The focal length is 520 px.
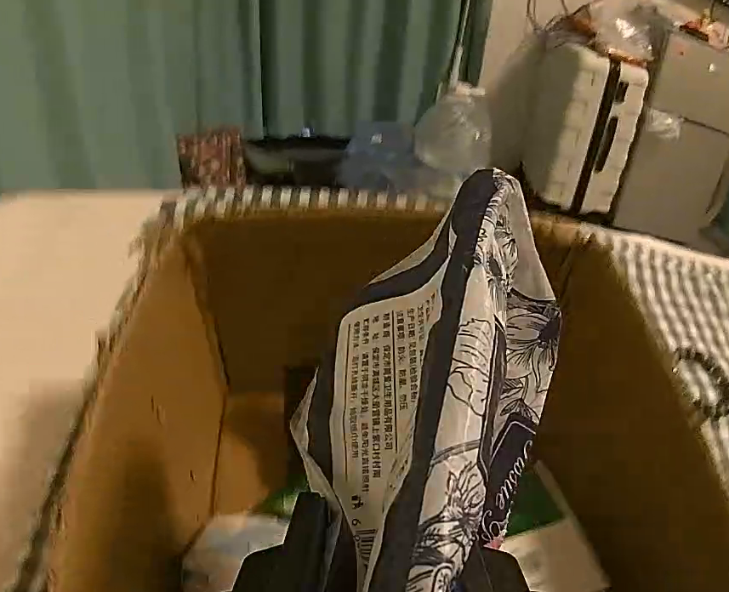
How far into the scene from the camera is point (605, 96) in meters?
1.465

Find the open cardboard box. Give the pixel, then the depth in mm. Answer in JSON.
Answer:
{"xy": [159, 389], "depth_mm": 221}

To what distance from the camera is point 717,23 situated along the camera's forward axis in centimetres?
151.7

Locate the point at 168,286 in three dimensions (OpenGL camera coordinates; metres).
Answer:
(-0.093, 0.006, -0.236)

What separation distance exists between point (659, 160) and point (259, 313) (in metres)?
1.746

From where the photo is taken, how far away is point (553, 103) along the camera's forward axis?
163.2 centimetres

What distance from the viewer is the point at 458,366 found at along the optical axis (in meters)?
0.086

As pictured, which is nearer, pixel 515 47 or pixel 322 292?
pixel 322 292

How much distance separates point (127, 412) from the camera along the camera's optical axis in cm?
18.8

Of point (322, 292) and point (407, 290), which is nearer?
point (407, 290)

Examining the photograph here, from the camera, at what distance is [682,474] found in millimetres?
172

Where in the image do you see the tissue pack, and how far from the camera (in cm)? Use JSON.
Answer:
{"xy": [440, 424], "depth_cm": 8.3}

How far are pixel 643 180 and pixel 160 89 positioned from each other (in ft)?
5.059

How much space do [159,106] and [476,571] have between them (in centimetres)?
132.1

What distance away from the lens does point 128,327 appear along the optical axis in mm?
196

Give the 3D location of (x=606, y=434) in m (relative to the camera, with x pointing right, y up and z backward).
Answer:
(0.117, -0.064, -0.227)

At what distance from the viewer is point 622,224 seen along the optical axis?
1.767 m

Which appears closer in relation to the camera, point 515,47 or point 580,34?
point 580,34

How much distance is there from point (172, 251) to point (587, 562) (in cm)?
23.9
